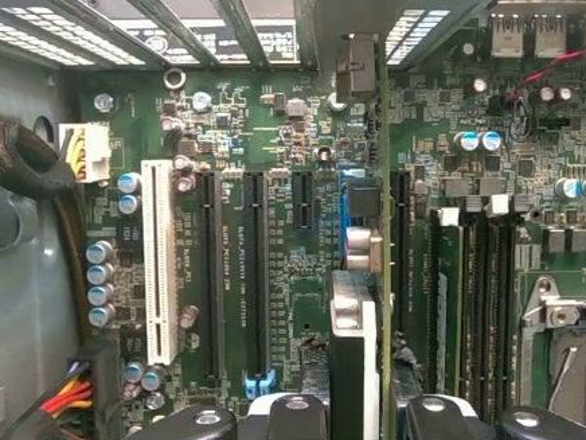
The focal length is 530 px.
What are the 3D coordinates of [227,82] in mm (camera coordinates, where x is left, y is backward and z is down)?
(28, -227, -59)

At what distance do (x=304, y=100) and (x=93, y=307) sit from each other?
12.8cm

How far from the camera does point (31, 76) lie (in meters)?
0.204

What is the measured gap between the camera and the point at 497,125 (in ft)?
0.736

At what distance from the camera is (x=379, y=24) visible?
13.6cm

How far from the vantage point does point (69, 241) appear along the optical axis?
229 mm

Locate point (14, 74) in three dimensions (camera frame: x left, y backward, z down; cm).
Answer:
(10.0, -19.4, -5.2)

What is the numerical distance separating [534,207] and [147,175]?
0.167 m

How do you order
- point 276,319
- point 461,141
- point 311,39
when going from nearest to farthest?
point 311,39, point 461,141, point 276,319

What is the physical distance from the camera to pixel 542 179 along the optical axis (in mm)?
226

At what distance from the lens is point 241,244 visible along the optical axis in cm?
23.4

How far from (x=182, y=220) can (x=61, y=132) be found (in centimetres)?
5.9

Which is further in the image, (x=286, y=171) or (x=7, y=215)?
(x=286, y=171)

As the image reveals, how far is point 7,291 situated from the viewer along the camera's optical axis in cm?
19.4

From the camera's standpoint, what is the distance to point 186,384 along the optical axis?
24.2cm

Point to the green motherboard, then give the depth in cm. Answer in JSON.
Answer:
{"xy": [265, 128], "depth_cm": 22.9}

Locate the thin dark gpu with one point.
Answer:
(355, 335)

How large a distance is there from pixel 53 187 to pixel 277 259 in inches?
3.73

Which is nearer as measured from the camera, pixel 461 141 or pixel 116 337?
pixel 461 141
